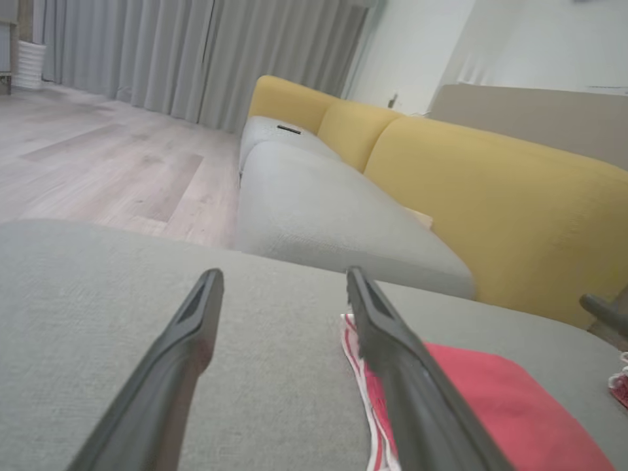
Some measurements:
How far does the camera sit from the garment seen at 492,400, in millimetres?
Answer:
~262 millimetres.
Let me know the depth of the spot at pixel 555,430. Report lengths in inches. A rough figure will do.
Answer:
~10 inches.
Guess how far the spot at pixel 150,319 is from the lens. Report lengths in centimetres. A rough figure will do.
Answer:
~27 centimetres.
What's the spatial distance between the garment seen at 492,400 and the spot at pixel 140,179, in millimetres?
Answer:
~1651 millimetres.
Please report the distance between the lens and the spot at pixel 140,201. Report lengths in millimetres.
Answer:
~1296 millimetres.
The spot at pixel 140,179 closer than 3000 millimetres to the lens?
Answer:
Yes.
